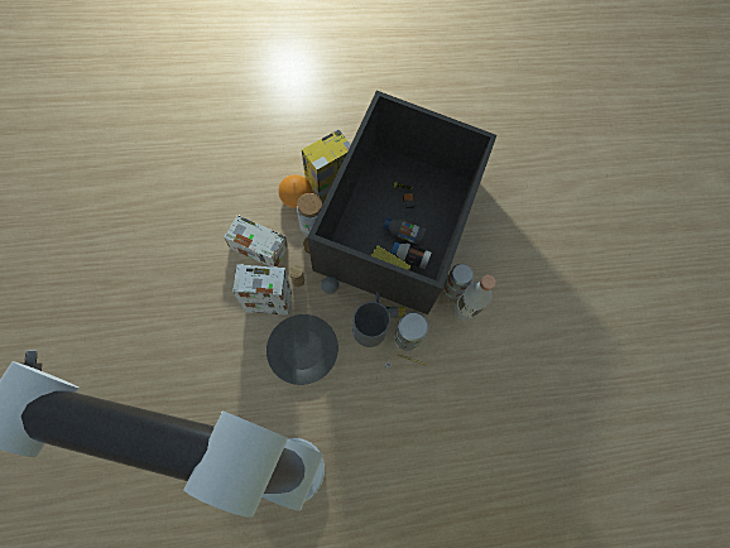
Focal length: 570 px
Tell me if pixel (426, 474) is nearer to the camera than 100cm. (Y/N) Answer: N
Tell me if the box @ (257, 241) is nearer to the camera than 300cm. (Y/N) Answer: Y
Tell me if the plate @ (302, 349) is nearer to the camera than 90cm. (Y/N) Answer: N
Tell me if the bottle @ (404, 230) is nearer to the camera than 70cm. (Y/N) Answer: N
Tell me if the jar @ (308, 211) is nearer to the camera than 200cm. (Y/N) Answer: Y
Tell me if pixel (443, 243) is nearer to the camera than 100cm. (Y/N) Answer: N
How long would a straight line from the jar @ (308, 211) to the bottle @ (404, 230) be, in centimeters? Answer: 24
Tell me how far into the scene pixel (235, 57) sits, measured from the camera. I need it in centimeters. Answer: 159
